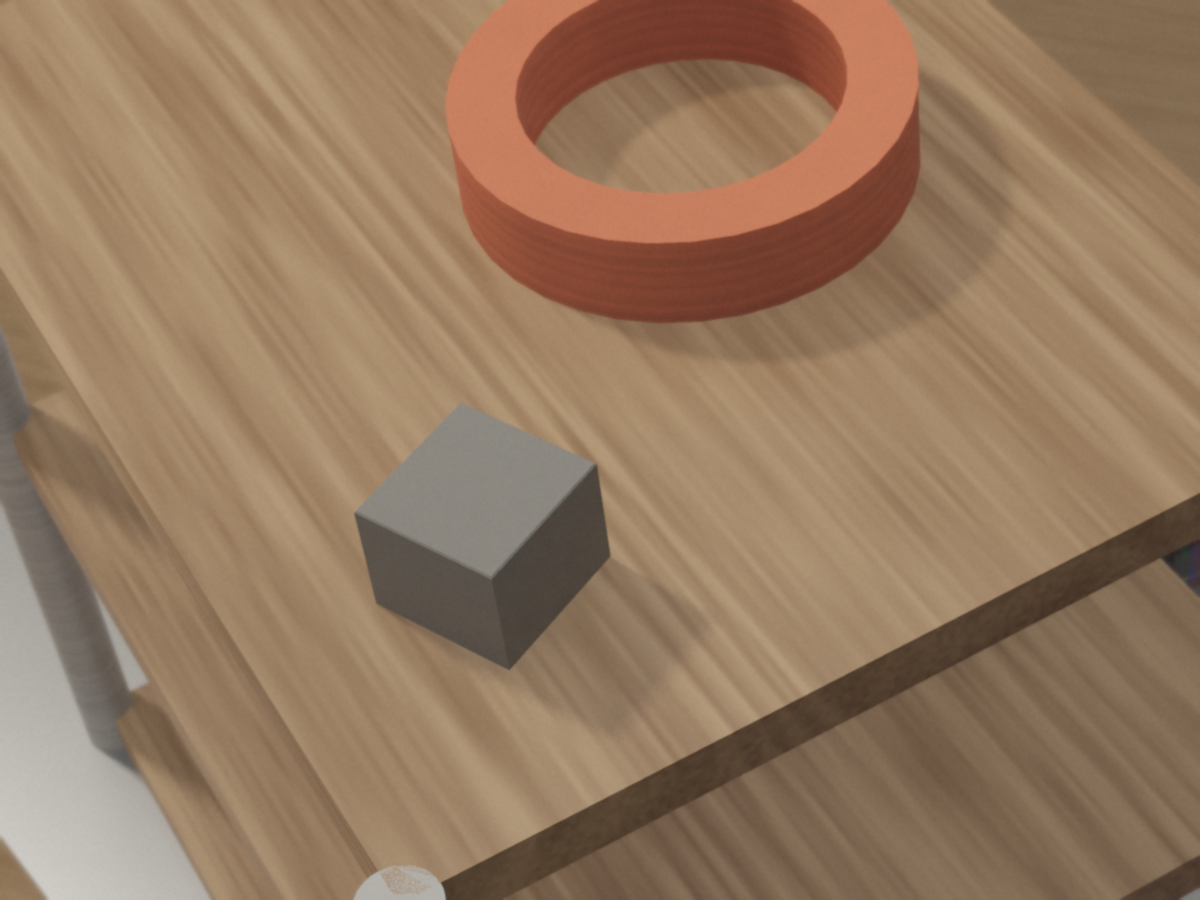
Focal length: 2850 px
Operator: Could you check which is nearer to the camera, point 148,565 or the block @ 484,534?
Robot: the block @ 484,534
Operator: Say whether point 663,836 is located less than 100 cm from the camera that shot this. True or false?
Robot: true
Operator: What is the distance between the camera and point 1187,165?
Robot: approx. 242.3 cm
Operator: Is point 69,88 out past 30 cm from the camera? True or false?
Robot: true
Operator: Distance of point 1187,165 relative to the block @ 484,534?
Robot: approx. 195.9 cm
